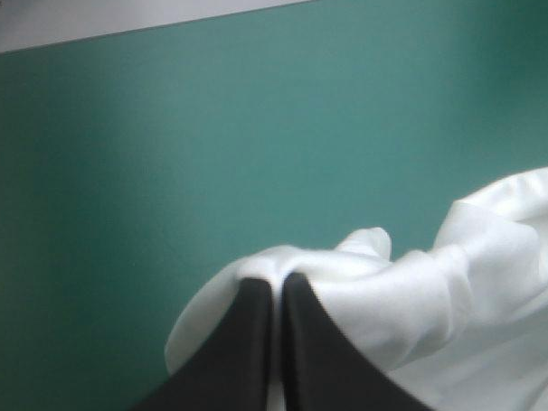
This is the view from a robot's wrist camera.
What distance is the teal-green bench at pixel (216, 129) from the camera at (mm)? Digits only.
506
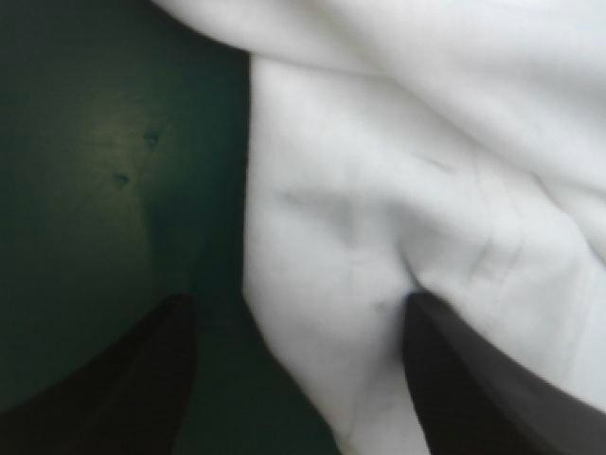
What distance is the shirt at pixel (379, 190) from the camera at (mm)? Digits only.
107
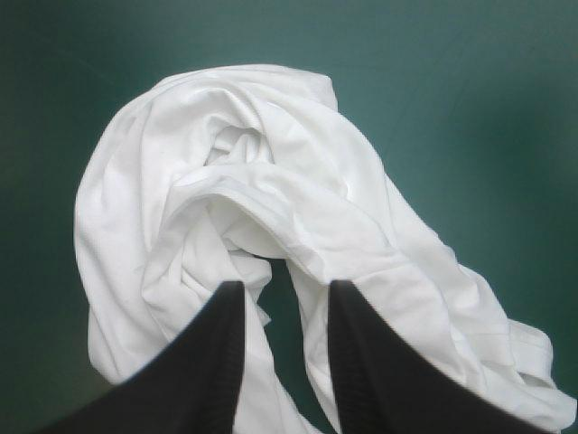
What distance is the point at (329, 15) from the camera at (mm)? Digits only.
329
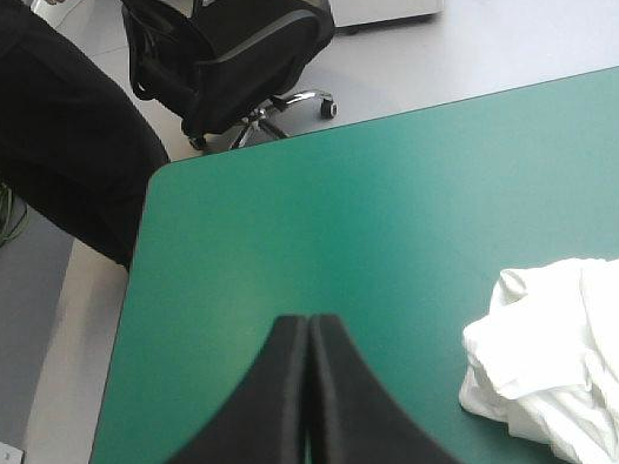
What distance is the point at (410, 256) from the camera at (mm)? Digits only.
596
